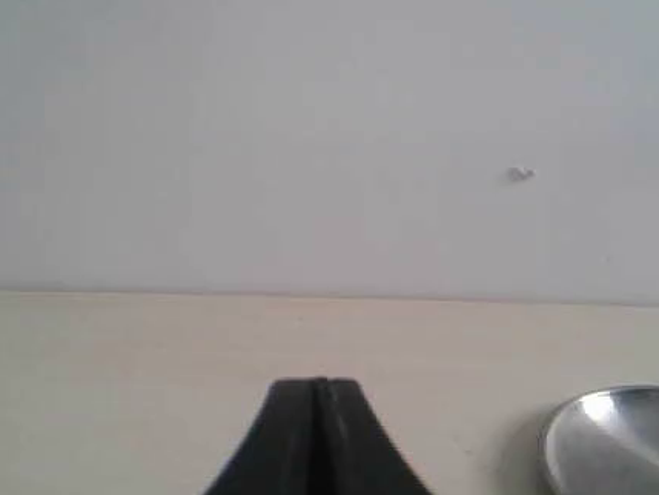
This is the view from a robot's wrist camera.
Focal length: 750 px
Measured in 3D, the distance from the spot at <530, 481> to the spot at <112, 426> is 271 mm.
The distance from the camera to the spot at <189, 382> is 562 mm.
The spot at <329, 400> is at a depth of 107 mm.
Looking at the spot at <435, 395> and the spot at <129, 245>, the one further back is the spot at <129, 245>.
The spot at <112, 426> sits 510 mm from the camera.
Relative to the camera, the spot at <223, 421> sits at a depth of 517 mm.
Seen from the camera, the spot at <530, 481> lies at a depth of 464 mm.
